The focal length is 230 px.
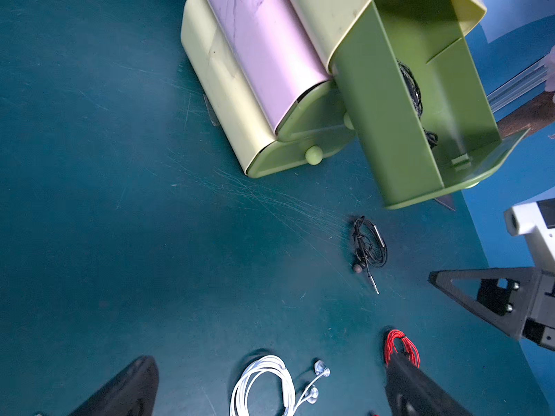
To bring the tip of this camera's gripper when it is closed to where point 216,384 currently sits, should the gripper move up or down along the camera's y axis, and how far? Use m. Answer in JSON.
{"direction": "down", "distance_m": 0.096}

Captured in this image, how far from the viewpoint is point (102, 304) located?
18.5 centimetres

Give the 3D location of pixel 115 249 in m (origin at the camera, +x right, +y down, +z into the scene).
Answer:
(-0.145, 0.035, 0.204)

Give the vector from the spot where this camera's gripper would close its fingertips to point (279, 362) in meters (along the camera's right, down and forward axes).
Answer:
(0.004, 0.095, 0.141)

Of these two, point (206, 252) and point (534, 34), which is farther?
point (534, 34)

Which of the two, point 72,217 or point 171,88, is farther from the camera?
point 171,88

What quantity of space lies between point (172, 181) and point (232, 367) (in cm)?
18.7

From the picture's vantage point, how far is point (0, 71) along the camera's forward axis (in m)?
0.212

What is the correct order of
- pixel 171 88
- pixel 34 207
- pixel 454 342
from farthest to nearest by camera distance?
1. pixel 454 342
2. pixel 171 88
3. pixel 34 207

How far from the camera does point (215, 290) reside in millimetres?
232

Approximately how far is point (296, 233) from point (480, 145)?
22.5 cm

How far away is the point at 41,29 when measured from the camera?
0.799 ft

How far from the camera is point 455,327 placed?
16.00 inches

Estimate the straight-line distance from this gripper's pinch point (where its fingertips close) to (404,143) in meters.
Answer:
0.139

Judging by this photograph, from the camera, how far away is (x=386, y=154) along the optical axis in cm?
16.2

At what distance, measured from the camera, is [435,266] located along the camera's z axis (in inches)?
17.33

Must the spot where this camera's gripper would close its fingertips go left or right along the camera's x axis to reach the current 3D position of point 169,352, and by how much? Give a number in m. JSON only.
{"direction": "left", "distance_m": 0.093}

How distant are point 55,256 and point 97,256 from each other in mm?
28

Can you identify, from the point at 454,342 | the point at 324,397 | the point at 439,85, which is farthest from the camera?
the point at 454,342

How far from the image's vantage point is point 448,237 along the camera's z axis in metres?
0.504

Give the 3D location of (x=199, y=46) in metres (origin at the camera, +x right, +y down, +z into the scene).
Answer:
(-0.090, -0.174, 0.275)

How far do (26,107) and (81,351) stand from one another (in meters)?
0.207

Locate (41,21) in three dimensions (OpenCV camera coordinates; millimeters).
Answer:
(-245, -182, 247)

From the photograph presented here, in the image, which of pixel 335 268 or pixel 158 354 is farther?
pixel 335 268

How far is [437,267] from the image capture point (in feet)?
1.451

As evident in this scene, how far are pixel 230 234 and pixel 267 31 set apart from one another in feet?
0.598

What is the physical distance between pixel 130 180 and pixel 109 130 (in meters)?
0.055
